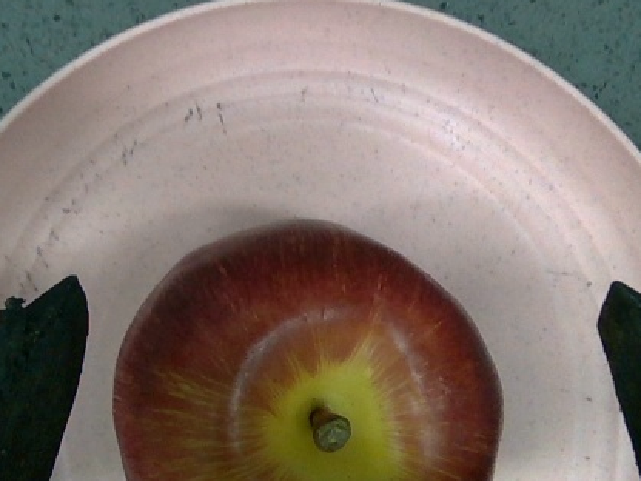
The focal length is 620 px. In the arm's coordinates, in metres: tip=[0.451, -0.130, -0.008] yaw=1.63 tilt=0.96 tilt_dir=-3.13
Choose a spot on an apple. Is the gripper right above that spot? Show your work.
Apple: at (307, 390)
Going straight down, the gripper lands at: (334, 315)
Offset right in the picture: about -0.005 m
Offset up in the picture: about -0.013 m
Picture right, in the arm's axes = (cos(yaw), sin(yaw)) = (cos(1.63), sin(1.63)) = (-0.059, 0.998)
Picture up, in the arm's axes = (-sin(yaw), cos(yaw)) = (-0.998, -0.059)
Move = offset right * picture right + offset up * picture up = -0.005 * (-0.059, 0.998) + (-0.013) * (-0.998, -0.059) = (0.013, -0.004) m
New position = tip + move = (0.451, -0.130) + (0.013, -0.004) = (0.464, -0.134) m
Length of the move = sqrt(0.013^2 + (-0.004)^2) = 0.014 m
Lined up (within 0.02 m)? 0.014 < 0.02, so yes
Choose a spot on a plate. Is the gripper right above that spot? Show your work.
Plate: at (376, 116)
Going straight down, the gripper lands at: (334, 315)
Offset right in the picture: about 0.026 m
Offset up in the picture: about 0.081 m
Picture right, in the arm's axes = (cos(yaw), sin(yaw)) = (cos(1.63), sin(1.63)) = (-0.059, 0.998)
Picture up, in the arm's axes = (-sin(yaw), cos(yaw)) = (-0.998, -0.059)
Move = offset right * picture right + offset up * picture up = 0.026 * (-0.059, 0.998) + 0.081 * (-0.998, -0.059) = (-0.082, 0.021) m
New position = tip + move = (0.451, -0.130) + (-0.082, 0.021) = (0.369, -0.109) m
Length of the move = sqrt((-0.082)^2 + 0.021^2) = 0.085 m
Lined up (within 0.02 m)? 0.085 >= 0.02, so no
